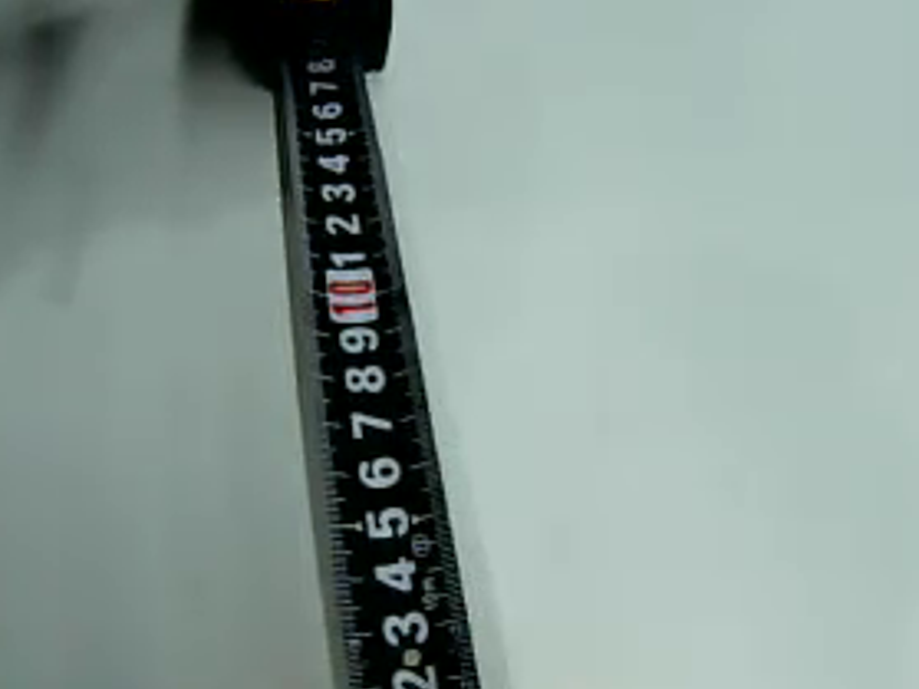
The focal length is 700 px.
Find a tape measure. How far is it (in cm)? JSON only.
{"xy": [396, 591], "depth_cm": 11.8}
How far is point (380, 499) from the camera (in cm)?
12.4
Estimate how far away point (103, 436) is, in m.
0.151
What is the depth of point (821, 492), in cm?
14.3
